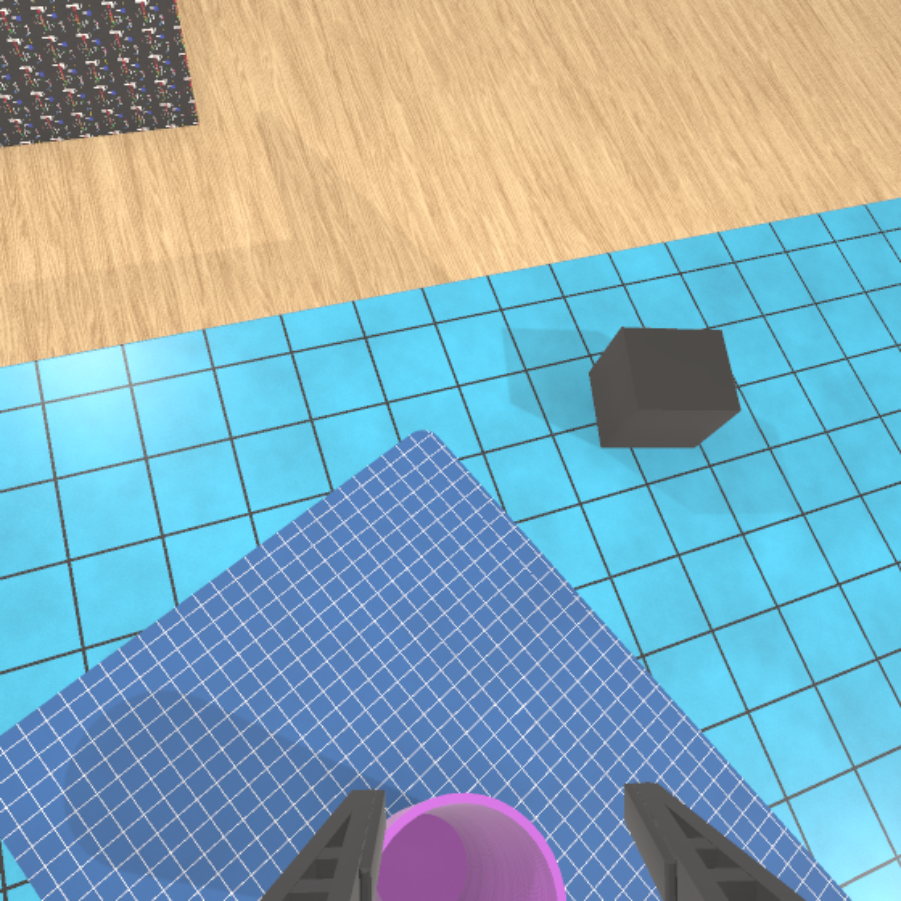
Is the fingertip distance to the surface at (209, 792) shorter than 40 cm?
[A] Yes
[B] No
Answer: A
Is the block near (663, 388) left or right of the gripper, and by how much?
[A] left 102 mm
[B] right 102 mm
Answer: B
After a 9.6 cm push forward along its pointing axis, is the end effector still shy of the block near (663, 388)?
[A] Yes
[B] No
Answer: A
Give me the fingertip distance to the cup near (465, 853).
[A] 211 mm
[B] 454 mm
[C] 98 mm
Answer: A
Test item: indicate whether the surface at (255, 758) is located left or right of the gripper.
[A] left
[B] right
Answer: A
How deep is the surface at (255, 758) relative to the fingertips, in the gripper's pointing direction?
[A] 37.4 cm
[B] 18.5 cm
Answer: B
